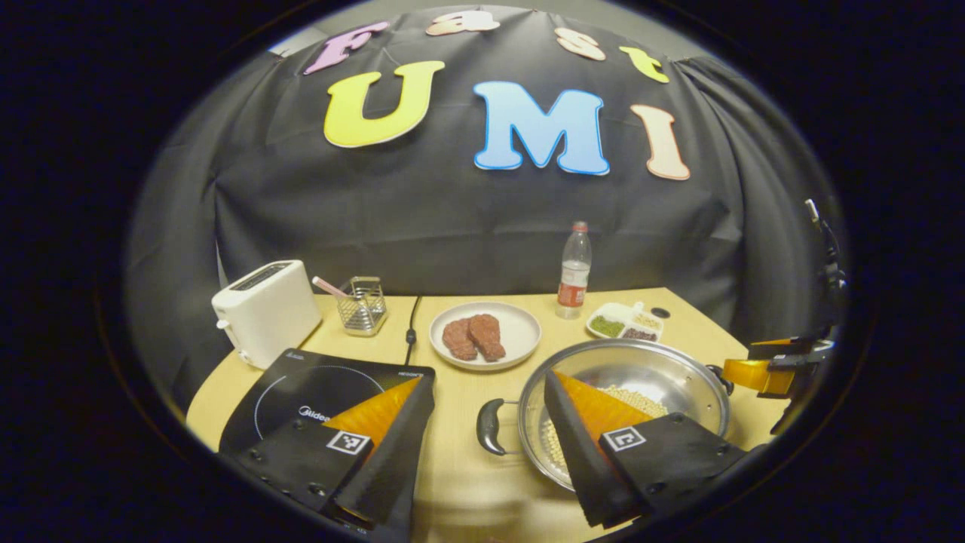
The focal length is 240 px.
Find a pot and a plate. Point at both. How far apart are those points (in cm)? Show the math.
Pot: at (638, 364), depth ~ 31.0 cm
Plate: at (521, 332), depth ~ 46.1 cm
Difference across the image ~ 18.2 cm
Depth difference = 46.1 - 31.0 = 15.1 cm
Total distance = sqrt(difference across the image**2 + depth difference**2) = sqrt(18.2**2 + 15.1**2) = 23.6 cm
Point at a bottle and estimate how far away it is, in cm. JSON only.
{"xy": [577, 253], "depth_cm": 46.6}
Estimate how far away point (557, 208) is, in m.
0.58
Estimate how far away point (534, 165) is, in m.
0.54
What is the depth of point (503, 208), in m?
0.58
